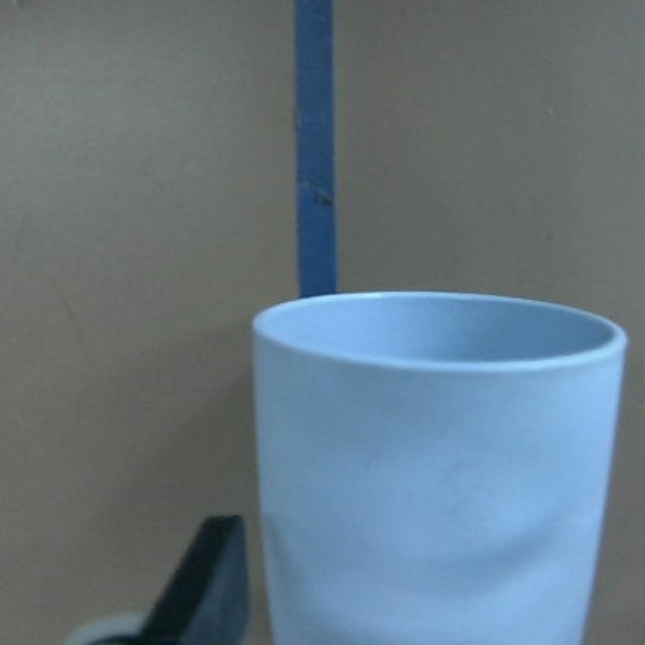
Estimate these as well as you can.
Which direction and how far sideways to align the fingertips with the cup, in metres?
left: 0.008

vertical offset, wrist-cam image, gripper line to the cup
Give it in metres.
up: 0.032

